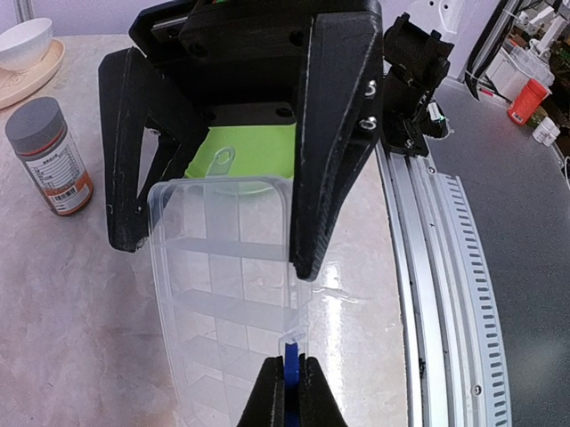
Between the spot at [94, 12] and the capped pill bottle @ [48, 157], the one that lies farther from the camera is the spot at [94, 12].
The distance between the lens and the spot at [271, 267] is 10 centimeters.
